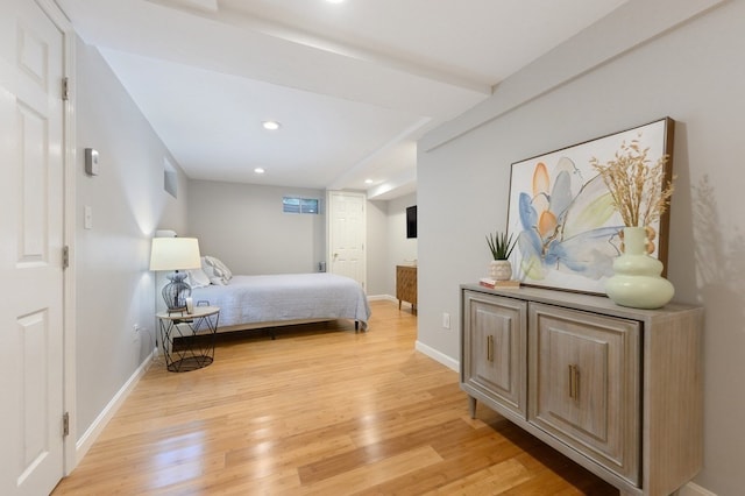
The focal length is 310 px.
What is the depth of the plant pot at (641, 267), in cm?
122.9
